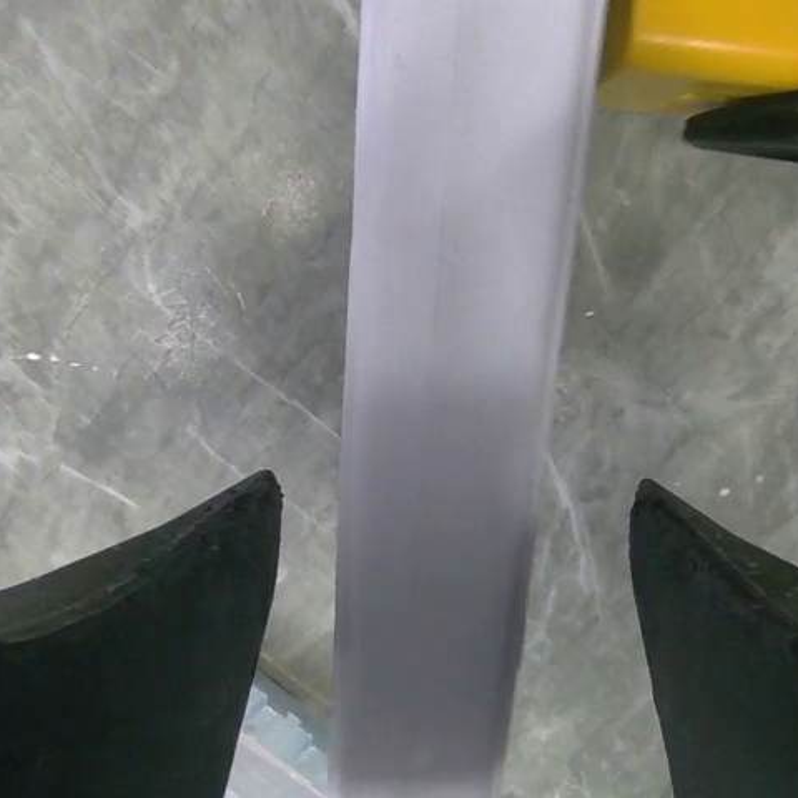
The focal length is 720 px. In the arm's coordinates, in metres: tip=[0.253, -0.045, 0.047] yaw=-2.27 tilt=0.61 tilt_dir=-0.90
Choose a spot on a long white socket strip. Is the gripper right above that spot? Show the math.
Long white socket strip: at (479, 67)
Going straight down, the gripper lands at: (455, 487)
Error right in the image ≈ -0.001 m
Error up in the image ≈ 0.074 m
Image right, in the arm's axes = (cos(yaw), sin(yaw)) = (cos(-2.27), sin(-2.27)) = (-0.644, -0.765)
Image up, in the arm's axes = (-sin(yaw), cos(yaw)) = (0.765, -0.644)
Move = error right × image right + error up × image up = -0.001 × (-0.644, -0.765) + 0.074 × (0.765, -0.644) = (0.057, -0.047) m
Goal = tip + move = (0.253, -0.045) + (0.057, -0.047) = (0.310, -0.092) m
Length of the move = √(0.057² + (-0.047)²) = 0.074 m
Lined up (within 0.02 m)? 0.074 ≥ 0.02, so no
